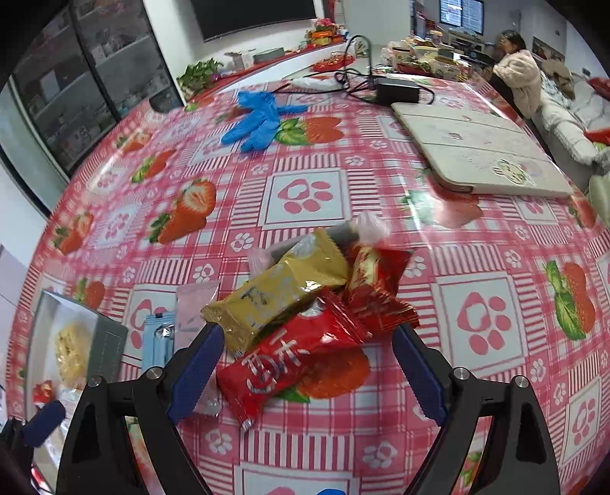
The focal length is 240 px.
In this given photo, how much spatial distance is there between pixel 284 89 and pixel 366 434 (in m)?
0.505

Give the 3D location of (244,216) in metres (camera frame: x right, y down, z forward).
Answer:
(-0.055, -0.038, 0.197)

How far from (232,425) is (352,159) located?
0.806 feet

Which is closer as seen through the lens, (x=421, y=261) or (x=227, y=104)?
(x=421, y=261)

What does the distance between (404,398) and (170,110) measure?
1842mm

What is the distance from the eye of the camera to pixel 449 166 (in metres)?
0.184

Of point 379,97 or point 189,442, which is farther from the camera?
point 379,97

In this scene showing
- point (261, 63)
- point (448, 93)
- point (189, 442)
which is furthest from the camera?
point (261, 63)

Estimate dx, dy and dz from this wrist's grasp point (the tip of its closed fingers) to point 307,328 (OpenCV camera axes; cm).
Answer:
(-0.1, -0.1, -0.8)

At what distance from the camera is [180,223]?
0.206m

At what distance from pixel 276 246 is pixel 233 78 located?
2044 millimetres

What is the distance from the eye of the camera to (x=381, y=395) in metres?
0.113

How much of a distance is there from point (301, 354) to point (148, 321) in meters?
0.125

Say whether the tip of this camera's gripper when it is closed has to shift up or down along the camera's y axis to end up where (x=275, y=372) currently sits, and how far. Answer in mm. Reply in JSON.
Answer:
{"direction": "down", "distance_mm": 22}

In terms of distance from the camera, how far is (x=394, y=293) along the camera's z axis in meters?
0.130

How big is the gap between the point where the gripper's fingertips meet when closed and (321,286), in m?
0.024

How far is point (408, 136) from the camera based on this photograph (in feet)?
0.768

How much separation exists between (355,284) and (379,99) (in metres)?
0.301

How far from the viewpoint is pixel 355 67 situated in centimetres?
208.1

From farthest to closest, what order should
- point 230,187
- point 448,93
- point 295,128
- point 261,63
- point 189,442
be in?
point 261,63, point 448,93, point 295,128, point 230,187, point 189,442

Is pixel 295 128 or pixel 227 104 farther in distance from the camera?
pixel 227 104

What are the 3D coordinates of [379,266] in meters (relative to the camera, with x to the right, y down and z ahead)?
(0.041, 0.003, 0.129)

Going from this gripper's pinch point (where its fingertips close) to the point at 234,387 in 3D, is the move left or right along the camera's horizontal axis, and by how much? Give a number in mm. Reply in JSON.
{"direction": "left", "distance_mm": 42}

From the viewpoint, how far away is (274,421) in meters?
0.113

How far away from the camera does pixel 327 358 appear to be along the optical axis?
130 mm

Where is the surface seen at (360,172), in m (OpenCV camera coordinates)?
(0.050, -0.083, 0.206)

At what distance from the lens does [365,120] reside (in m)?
0.258
